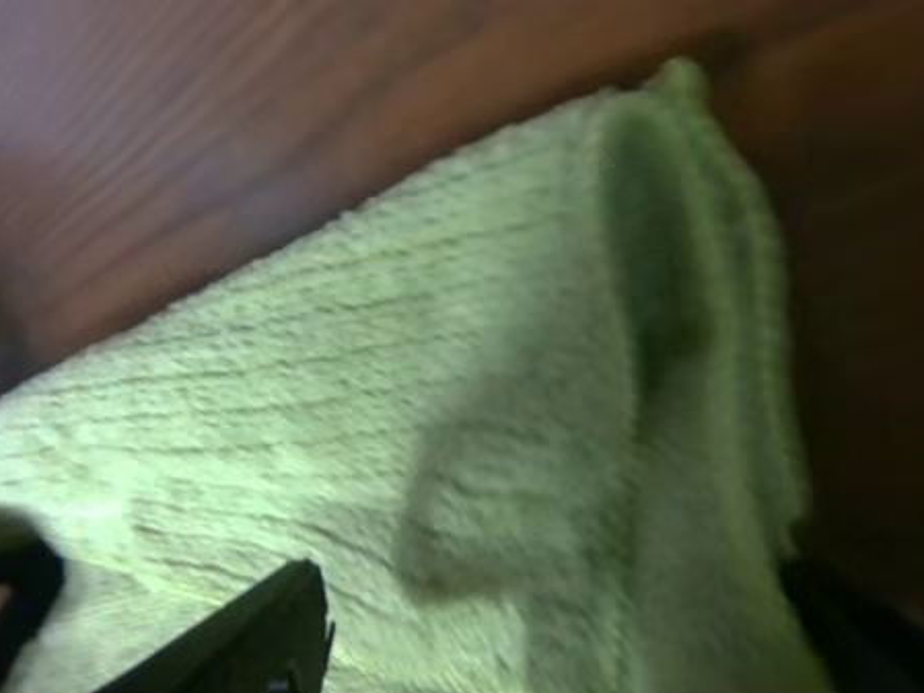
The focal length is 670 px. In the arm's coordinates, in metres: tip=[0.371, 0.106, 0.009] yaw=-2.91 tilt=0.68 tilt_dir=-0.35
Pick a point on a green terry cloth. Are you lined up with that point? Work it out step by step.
Green terry cloth: at (459, 408)
Spot straight below the gripper: (584, 585)
Error right in the picture ≈ -0.028 m
Error up in the picture ≈ 0.026 m
Picture right, in the arm's axes = (cos(yaw), sin(yaw)) = (cos(-2.91), sin(-2.91)) = (-0.973, -0.230)
Picture up, in the arm's axes = (-sin(yaw), cos(yaw)) = (0.230, -0.973)
Move = error right * picture right + error up * picture up = -0.028 * (-0.973, -0.230) + 0.026 * (0.230, -0.973) = (0.033, -0.019) m
New position = tip + move = (0.371, 0.106) + (0.033, -0.019) = (0.404, 0.087) m
Length of the move = sqrt(0.033^2 + (-0.019)^2) = 0.038 m
Lined up (within 0.02 m)? 0.038 >= 0.02, so no
